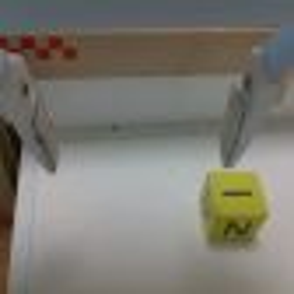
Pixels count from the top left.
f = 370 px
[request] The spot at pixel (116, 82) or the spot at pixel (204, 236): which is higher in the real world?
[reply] spot at pixel (116, 82)
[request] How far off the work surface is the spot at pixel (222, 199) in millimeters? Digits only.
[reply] 34
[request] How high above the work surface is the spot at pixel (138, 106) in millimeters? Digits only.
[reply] 23
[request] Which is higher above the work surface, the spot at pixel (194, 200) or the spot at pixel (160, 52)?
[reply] spot at pixel (160, 52)
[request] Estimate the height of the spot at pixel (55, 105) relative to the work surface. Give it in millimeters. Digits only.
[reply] 28
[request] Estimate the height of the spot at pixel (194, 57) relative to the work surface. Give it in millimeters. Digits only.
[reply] 85
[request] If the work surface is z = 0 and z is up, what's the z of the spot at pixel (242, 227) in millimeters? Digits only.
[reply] 17
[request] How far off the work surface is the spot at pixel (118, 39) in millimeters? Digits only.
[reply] 99
